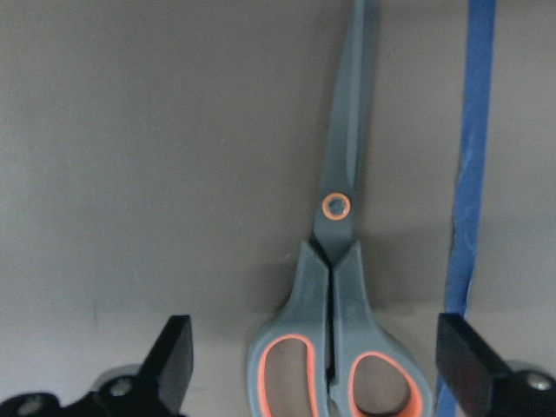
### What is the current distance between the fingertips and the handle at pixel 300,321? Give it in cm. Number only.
1.3

